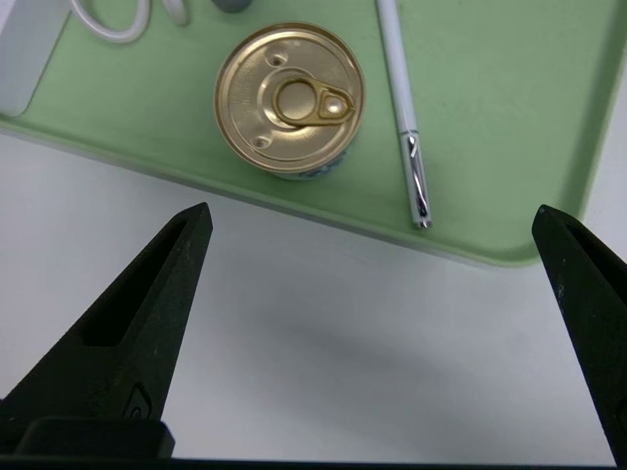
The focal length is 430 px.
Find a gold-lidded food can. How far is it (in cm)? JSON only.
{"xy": [291, 82], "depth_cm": 18.4}
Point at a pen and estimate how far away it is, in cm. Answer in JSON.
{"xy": [396, 59], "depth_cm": 20.9}
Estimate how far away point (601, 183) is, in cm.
20.8
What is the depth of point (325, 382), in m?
0.216
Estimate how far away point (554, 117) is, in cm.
20.8
